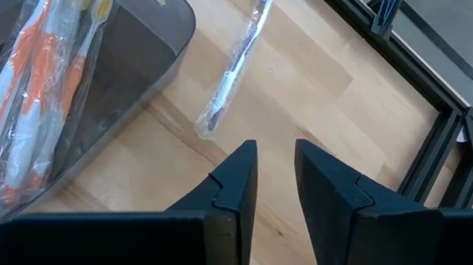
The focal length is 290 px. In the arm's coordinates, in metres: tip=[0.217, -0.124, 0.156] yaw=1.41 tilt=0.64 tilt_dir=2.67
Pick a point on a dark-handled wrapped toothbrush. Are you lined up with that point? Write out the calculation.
Dark-handled wrapped toothbrush: at (237, 61)
Where the gripper would land, going straight down: (226, 167)
Offset right in the picture ≈ 0.008 m
Offset up in the picture ≈ 0.105 m
Picture right, in the arm's axes = (cos(yaw), sin(yaw)) = (cos(1.41), sin(1.41)) = (0.160, 0.987)
Picture up, in the arm's axes = (-sin(yaw), cos(yaw)) = (-0.987, 0.160)
Move = offset right × picture right + offset up × picture up = 0.008 × (0.160, 0.987) + 0.105 × (-0.987, 0.160) = (-0.102, 0.025) m
Target = tip + move = (0.217, -0.124) + (-0.102, 0.025) = (0.115, -0.099) m
Length of the move = √((-0.102)² + 0.025²) = 0.105 m
Lined up (within 0.02 m)? 0.105 ≥ 0.02, so no
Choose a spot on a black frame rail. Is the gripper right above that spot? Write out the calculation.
Black frame rail: at (431, 152)
Where the gripper would land, going straight down: (226, 167)
Offset right in the picture ≈ 0.231 m
Offset up in the picture ≈ 0.017 m
Picture right, in the arm's axes = (cos(yaw), sin(yaw)) = (cos(1.41), sin(1.41)) = (0.160, 0.987)
Picture up, in the arm's axes = (-sin(yaw), cos(yaw)) = (-0.987, 0.160)
Move = offset right × picture right + offset up × picture up = 0.231 × (0.160, 0.987) + 0.017 × (-0.987, 0.160) = (0.020, 0.231) m
Target = tip + move = (0.217, -0.124) + (0.020, 0.231) = (0.237, 0.107) m
Length of the move = √(0.020² + 0.231²) = 0.232 m
Lined up (within 0.02 m)? 0.232 ≥ 0.02, so no
